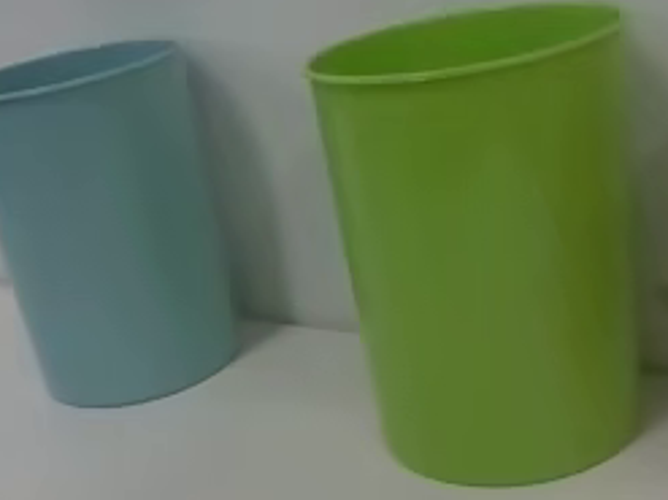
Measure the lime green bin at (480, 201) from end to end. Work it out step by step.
Actual span ≈ 25.0 cm
Edges: (463, 15), (484, 483)
Span in the image = √((484 − 463)² + (483 − 15)²) = 468 px
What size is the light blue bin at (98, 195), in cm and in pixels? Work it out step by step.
Actual span ≈ 25.4 cm
Edges: (57, 55), (169, 391)
Span in the image = √((169 − 57)² + (391 − 55)²) = 354 px
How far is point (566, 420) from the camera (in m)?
0.537
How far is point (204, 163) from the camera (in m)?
0.748
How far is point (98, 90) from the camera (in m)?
0.633
